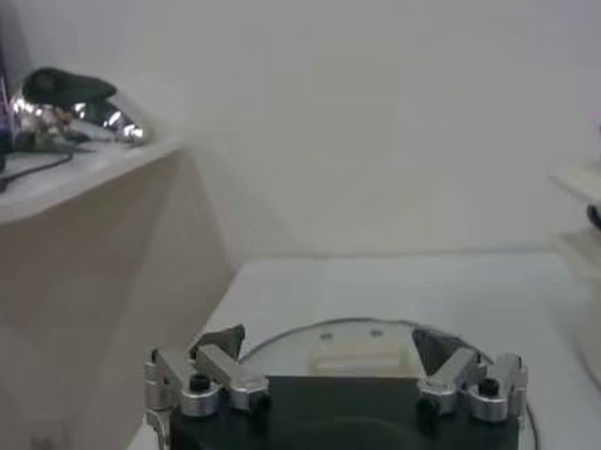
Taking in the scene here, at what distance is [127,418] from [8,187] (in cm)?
63.8

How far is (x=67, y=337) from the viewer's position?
2.715 feet

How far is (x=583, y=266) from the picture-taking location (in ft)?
1.048

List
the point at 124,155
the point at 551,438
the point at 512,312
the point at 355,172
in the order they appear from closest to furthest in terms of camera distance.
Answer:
the point at 551,438 < the point at 512,312 < the point at 124,155 < the point at 355,172

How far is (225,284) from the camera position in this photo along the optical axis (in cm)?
72.9

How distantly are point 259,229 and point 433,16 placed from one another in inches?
15.00

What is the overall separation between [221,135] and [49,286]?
0.438 meters

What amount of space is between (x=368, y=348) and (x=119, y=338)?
600mm

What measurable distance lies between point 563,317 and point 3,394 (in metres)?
1.033

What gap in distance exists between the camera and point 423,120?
23.18 inches

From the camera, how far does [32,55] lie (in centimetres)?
64.8

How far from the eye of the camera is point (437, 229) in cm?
63.8

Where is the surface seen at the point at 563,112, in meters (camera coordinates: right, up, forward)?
(0.343, 0.147, 0.558)

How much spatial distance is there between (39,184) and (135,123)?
8.62 inches

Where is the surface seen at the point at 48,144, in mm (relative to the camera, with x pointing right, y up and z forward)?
(-341, 109, 603)

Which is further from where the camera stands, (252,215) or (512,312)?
(252,215)

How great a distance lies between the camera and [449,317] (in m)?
0.494

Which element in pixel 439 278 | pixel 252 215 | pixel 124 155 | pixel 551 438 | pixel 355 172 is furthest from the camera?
pixel 252 215

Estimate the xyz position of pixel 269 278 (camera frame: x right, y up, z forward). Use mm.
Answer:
(-43, -77, 630)

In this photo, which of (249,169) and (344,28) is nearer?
(344,28)

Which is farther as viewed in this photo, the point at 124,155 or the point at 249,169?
the point at 249,169

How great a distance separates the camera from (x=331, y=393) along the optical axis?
0.512ft

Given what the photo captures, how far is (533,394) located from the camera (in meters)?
0.373
